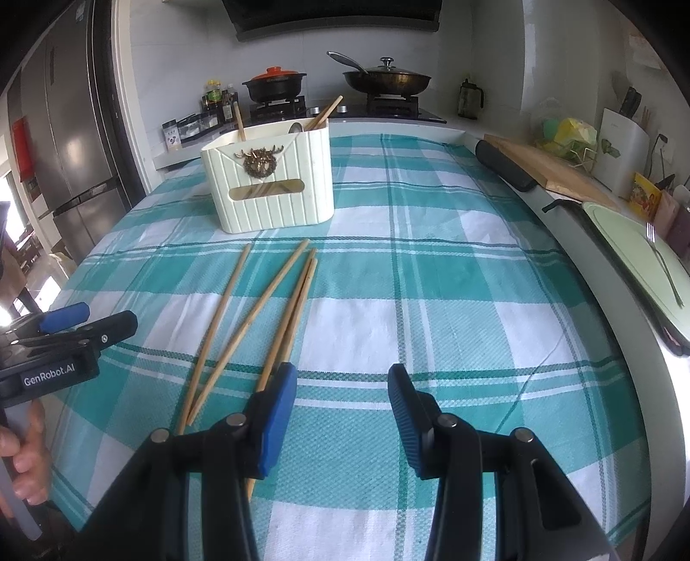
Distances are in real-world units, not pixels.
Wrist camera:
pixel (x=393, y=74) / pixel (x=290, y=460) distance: 0.957 metres.
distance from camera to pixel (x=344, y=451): 0.151 metres.
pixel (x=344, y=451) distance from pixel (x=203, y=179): 0.626 metres.
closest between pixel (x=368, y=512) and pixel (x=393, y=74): Pixel (x=368, y=512).
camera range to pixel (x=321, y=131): 0.251 metres.
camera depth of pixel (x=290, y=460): 0.146 metres.
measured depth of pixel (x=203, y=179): 0.524 metres.
